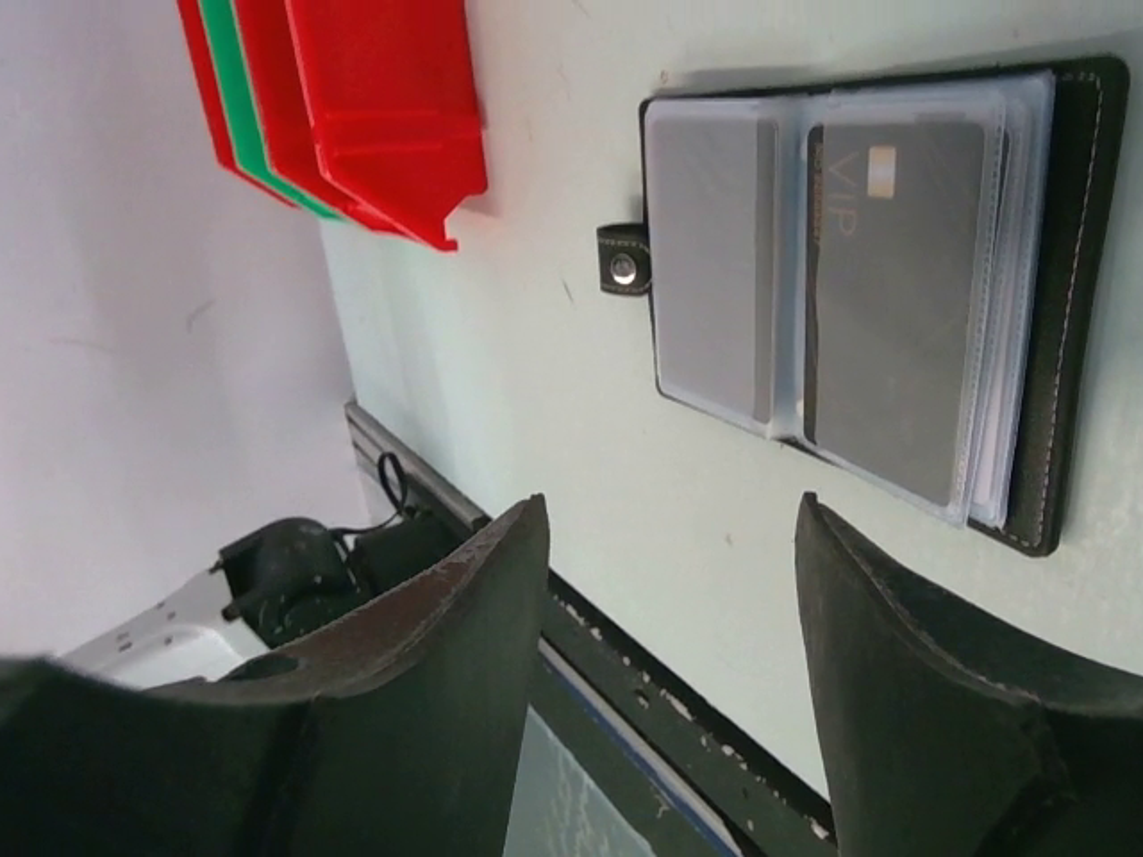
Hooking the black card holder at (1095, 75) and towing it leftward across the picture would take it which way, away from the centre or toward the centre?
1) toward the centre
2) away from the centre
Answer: 1)
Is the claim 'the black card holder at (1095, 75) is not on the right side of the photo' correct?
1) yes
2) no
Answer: 2)
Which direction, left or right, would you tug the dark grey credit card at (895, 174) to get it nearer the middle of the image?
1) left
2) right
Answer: 1)
